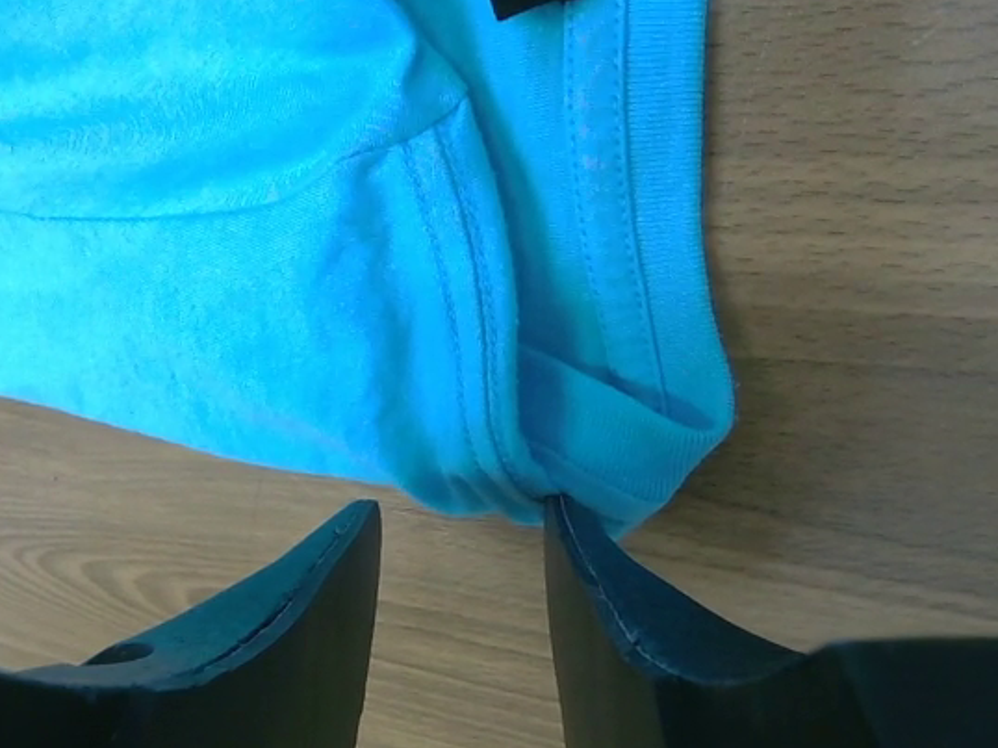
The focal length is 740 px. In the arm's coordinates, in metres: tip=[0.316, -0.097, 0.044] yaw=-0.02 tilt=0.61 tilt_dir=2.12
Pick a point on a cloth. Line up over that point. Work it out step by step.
Cloth: at (344, 223)
Where the gripper would land: (478, 492)
Offset right in the image ~ -0.026 m
Offset up in the image ~ 0.055 m
Image right, in the arm's axes = (cos(yaw), sin(yaw)) = (cos(-0.02), sin(-0.02)) = (1.000, -0.020)
Image up, in the arm's axes = (-sin(yaw), cos(yaw)) = (0.020, 1.000)
Move = offset right * image right + offset up * image up = -0.026 * (1.000, -0.020) + 0.055 * (0.020, 1.000) = (-0.025, 0.056) m
Goal = tip + move = (0.316, -0.097) + (-0.025, 0.056) = (0.291, -0.041) m
Length of the move = sqrt((-0.025)**2 + 0.056**2) = 0.061 m
Already lined up (within 0.02 m)? 0.061 >= 0.02, so no
